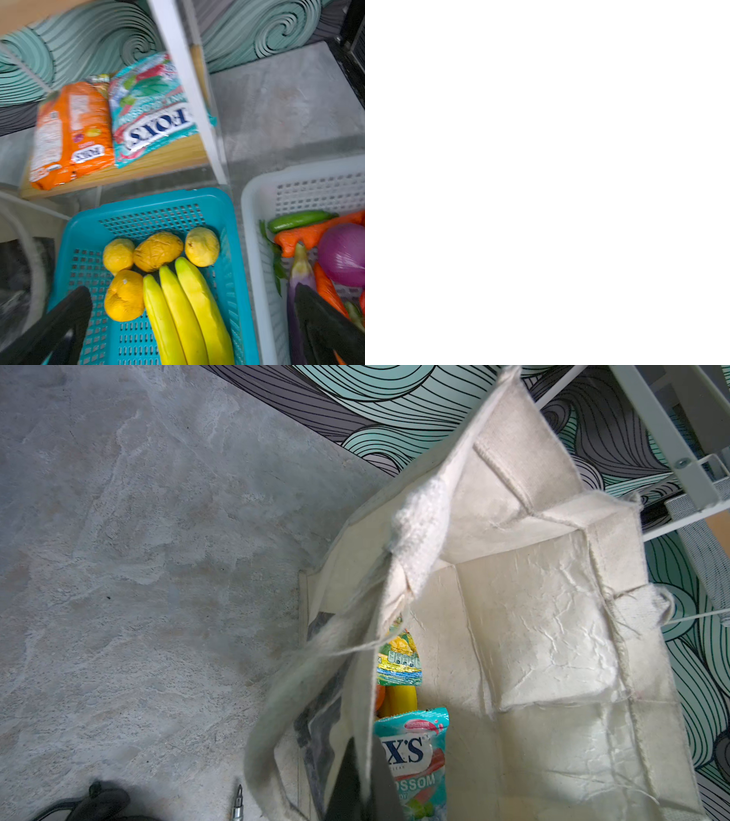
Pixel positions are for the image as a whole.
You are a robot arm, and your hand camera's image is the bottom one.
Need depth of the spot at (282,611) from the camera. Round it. 34 cm
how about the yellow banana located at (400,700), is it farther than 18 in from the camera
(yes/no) No
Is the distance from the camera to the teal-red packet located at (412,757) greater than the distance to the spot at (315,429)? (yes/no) No
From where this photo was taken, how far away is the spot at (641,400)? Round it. 23 cm
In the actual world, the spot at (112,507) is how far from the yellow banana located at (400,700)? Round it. 38 cm
